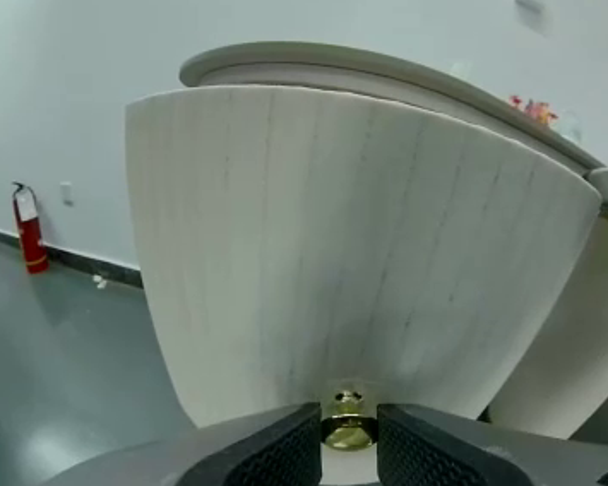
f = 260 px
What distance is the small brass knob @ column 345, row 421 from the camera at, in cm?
Approximately 9.4 cm.
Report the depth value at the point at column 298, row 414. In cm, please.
Close to 9.0 cm.
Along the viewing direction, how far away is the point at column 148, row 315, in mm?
That's 979 mm.
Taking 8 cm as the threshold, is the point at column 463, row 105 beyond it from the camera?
Yes.
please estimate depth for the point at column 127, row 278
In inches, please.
43.9 in or so.
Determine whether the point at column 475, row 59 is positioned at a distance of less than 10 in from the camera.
No.
